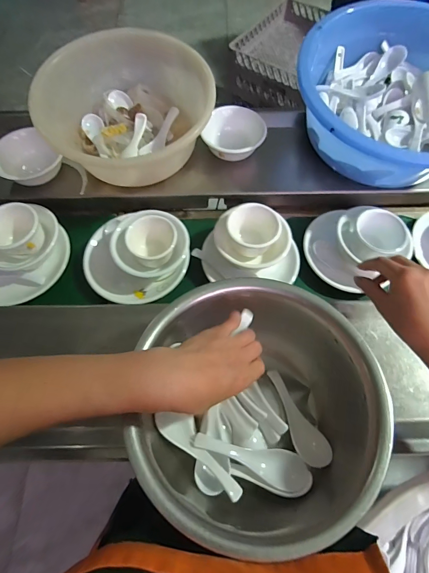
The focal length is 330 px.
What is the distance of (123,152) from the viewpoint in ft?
1.756

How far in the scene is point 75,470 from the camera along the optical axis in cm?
117.9

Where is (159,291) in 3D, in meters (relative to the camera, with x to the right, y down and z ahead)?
(-0.083, 0.008, 0.486)

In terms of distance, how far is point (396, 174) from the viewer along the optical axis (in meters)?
0.508

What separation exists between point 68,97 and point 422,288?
58.3 cm

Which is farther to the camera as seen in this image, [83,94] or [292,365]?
[83,94]

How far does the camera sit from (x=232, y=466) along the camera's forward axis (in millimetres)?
334

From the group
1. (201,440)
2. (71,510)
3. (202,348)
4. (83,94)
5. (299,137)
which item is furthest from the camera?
(71,510)

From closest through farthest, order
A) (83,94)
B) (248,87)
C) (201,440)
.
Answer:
(201,440) < (83,94) < (248,87)

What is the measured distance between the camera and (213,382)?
0.287 meters

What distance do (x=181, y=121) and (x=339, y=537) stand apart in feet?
1.990

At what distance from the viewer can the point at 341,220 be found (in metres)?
0.502

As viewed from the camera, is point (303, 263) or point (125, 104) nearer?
point (303, 263)

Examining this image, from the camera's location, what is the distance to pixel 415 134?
506 millimetres

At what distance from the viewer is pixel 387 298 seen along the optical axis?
36.6 cm

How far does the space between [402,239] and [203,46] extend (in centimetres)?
225.4

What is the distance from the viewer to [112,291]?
49.4 cm

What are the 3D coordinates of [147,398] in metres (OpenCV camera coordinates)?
(-0.053, 0.088, 0.257)

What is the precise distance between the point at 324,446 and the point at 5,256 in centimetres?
51.9

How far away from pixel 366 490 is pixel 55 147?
1.858 ft

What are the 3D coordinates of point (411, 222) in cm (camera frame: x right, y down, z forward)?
(33.2, -10.8, 54.8)

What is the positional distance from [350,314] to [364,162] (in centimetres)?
24.2
